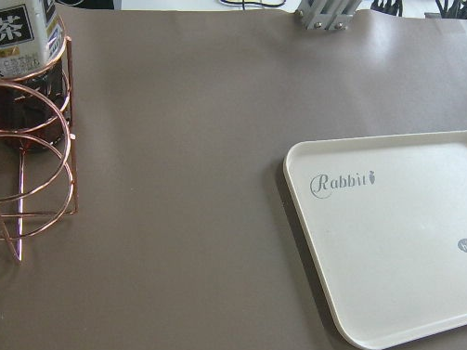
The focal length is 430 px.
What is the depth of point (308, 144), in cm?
46.7
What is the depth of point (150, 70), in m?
0.461
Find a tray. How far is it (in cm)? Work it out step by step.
Position in the image: (405, 217)
Endpoints: (385, 137), (442, 330)
Size in pixels = sqrt((442 - 385)^2 + (330 - 137)^2) = 201 px
Real size: about 22.4 cm
Depth = focal length * real size / size in pixels = 430 * 22.4 / 201 = 47.9 cm
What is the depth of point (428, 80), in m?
0.585
